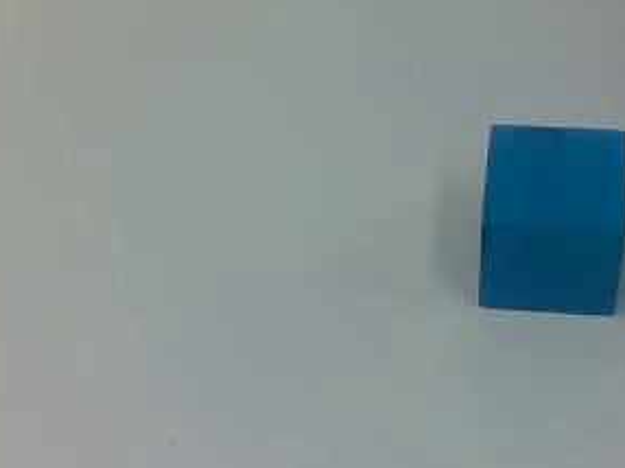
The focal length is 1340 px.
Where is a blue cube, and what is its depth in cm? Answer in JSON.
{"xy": [556, 180], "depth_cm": 46.8}
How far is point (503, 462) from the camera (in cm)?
45.3
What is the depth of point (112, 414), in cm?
47.6
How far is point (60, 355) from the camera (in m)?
0.49
